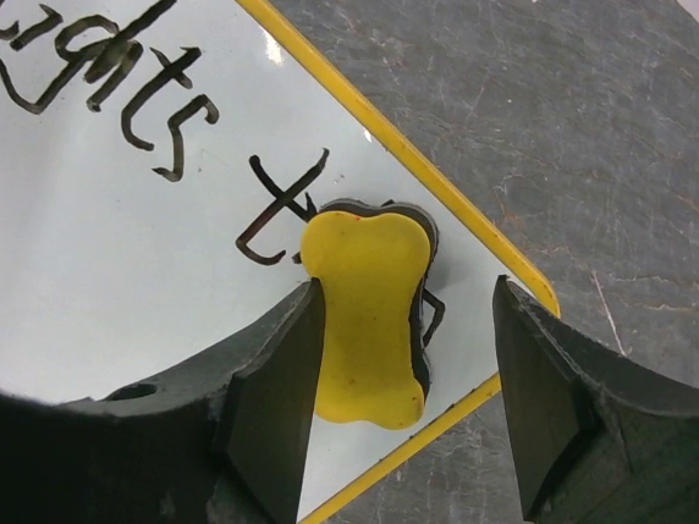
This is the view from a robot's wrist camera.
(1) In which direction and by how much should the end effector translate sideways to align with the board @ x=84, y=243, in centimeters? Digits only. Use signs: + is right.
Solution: -11.0
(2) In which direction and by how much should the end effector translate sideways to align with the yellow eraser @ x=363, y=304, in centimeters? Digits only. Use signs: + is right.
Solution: -1.3
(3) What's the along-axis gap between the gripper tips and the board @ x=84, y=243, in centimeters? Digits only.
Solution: 2.7
